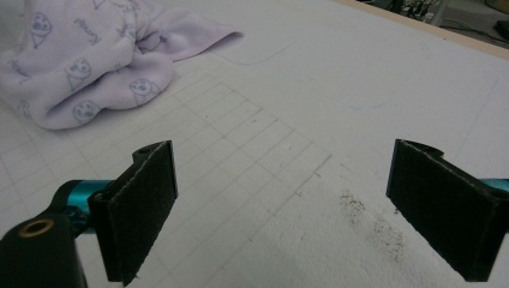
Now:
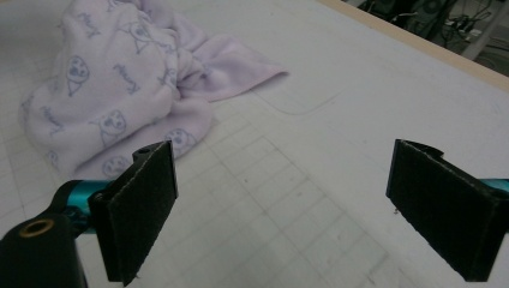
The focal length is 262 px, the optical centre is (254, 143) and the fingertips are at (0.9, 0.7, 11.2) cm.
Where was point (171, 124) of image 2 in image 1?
[134, 74]
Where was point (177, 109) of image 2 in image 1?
[138, 61]
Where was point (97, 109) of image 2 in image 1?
[63, 59]
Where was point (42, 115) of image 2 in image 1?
[10, 67]
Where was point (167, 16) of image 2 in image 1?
out of view
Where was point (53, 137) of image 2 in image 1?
[22, 85]
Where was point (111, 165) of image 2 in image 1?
[80, 108]
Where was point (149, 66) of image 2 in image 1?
[108, 20]
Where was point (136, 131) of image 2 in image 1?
[101, 76]
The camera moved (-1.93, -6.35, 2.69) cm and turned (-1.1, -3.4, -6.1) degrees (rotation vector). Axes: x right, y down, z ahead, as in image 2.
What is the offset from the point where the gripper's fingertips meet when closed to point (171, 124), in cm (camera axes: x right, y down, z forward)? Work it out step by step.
Same point in image 1: (134, 74)
Lens distortion: small
Without the rotation = (134, 74) rotated by (1.1, 3.4, 6.1) degrees = (160, 59)
Shift in y = 59 − 124 = -65 px
Pixels from centre = 59 − 143 = -84 px
Depth = (focal length × move down − pixels from centre × move ahead) ÷ shift = (262 × (-6.35) − (-84) × 2.69) ÷ (-65) = (-1663.7 − (-225.96)) ÷ (-65) = -1437.74 ÷ (-65) = 22.1 cm
Right of the camera = (x − centre x) × depth ÷ focal length = (171 − 254) × 22.1 ÷ 262 = -7.0 cm
Down from the camera = (y − centre y) × depth ÷ focal length = (124 − 143) × 22.1 ÷ 262 = -1.6 cm
From the fingertips = (right, down, depth) − fingertips = (-7.0, -1.6, 22.1) − (0.9, 0.7, 11.2) = (-7.9, -2.3, 10.9) cm
Would closing now pinch that exact spot? no
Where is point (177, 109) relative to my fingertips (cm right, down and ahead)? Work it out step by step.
Same point in image 1: (138, 61)
Lens distortion: small
Without the rotation = (138, 61) rotated by (1.1, 3.4, 6.1) degrees = (165, 47)
Shift in y = 47 − 109 = -62 px
Pixels from centre = 47 − 143 = -96 px
Depth = (focal length × move down − pixels from centre × move ahead) ÷ shift = (262 × (-6.35) − (-96) × 2.69) ÷ (-62) = (-1663.7 − (-258.24)) ÷ (-62) = -1405.46 ÷ (-62) = 22.7 cm
Right of the camera = (x − centre x) × depth ÷ focal length = (177 − 254) × 22.7 ÷ 262 = -6.7 cm
Down from the camera = (y − centre y) × depth ÷ focal length = (109 − 143) × 22.7 ÷ 262 = -2.9 cm
From the fingertips = (right, down, depth) − fingertips = (-6.7, -2.9, 22.7) − (0.9, 0.7, 11.2) = (-7.6, -3.6, 11.5) cm
Would closing now pinch that exact spot? no
